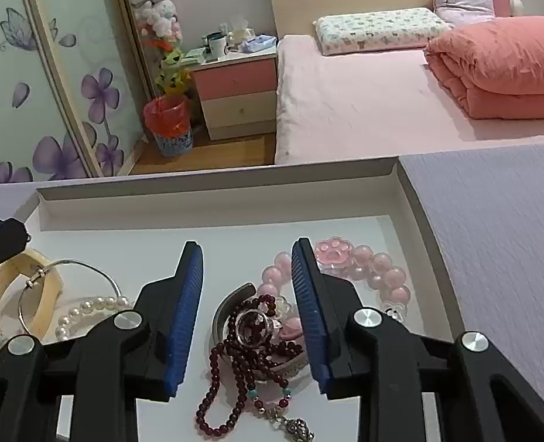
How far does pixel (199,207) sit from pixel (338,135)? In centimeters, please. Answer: 77.9 centimeters
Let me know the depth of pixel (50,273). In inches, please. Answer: 8.7 inches
